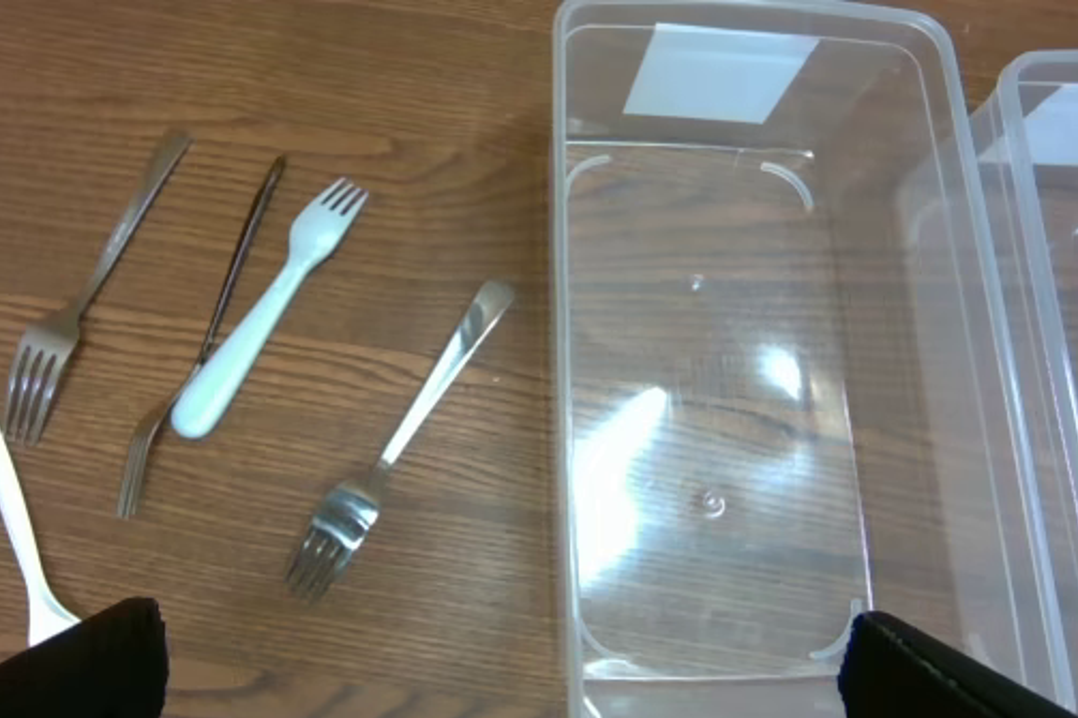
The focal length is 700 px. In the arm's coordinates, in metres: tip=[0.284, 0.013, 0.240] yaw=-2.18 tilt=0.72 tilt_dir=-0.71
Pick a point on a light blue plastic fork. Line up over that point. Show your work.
Light blue plastic fork: at (260, 311)
Going straight down, the gripper lands at: (457, 588)
Offset right in the image ≈ -0.104 m
Offset up in the image ≈ 0.136 m
Image right, in the arm's axes = (cos(yaw), sin(yaw)) = (cos(-2.18), sin(-2.18)) = (-0.572, -0.820)
Image up, in the arm's axes = (-sin(yaw), cos(yaw)) = (0.820, -0.572)
Move = offset right × image right + offset up × image up = -0.104 × (-0.572, -0.820) + 0.136 × (0.820, -0.572) = (0.171, 0.007) m
New position = tip + move = (0.284, 0.013) + (0.171, 0.007) = (0.455, 0.020) m
Distance to move = √(0.171² + 0.007²) = 0.171 m
Lined up already (within 0.02 m)? 0.171 ≥ 0.02, so no
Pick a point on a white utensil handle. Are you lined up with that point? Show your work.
White utensil handle: at (13, 526)
Going straight down, the gripper lands at: (457, 588)
Offset right in the image ≈ -0.207 m
Offset up in the image ≈ 0.025 m
Image right, in the arm's axes = (cos(yaw), sin(yaw)) = (cos(-2.18), sin(-2.18)) = (-0.572, -0.820)
Image up, in the arm's axes = (-sin(yaw), cos(yaw)) = (0.820, -0.572)
Move = offset right × image right + offset up × image up = -0.207 × (-0.572, -0.820) + 0.025 × (0.820, -0.572) = (0.139, 0.155) m
New position = tip + move = (0.284, 0.013) + (0.139, 0.155) = (0.423, 0.168) m
Distance to move = √(0.139² + 0.155²) = 0.208 m
Lined up (within 0.02 m)? 0.208 ≥ 0.02, so no
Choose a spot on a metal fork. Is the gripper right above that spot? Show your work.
Metal fork: at (399, 438)
Going straight down, the gripper lands at: (457, 588)
Offset right in the image ≈ -0.031 m
Offset up in the image ≈ 0.072 m
Image right, in the arm's axes = (cos(yaw), sin(yaw)) = (cos(-2.18), sin(-2.18)) = (-0.572, -0.820)
Image up, in the arm's axes = (-sin(yaw), cos(yaw)) = (0.820, -0.572)
Move = offset right × image right + offset up × image up = -0.031 × (-0.572, -0.820) + 0.072 × (0.820, -0.572) = (0.077, -0.016) m
New position = tip + move = (0.284, 0.013) + (0.077, -0.016) = (0.361, -0.003) m
Distance to move = √(0.077² + (-0.016)²) = 0.079 m
Lined up (within 0.02 m)? 0.079 ≥ 0.02, so no
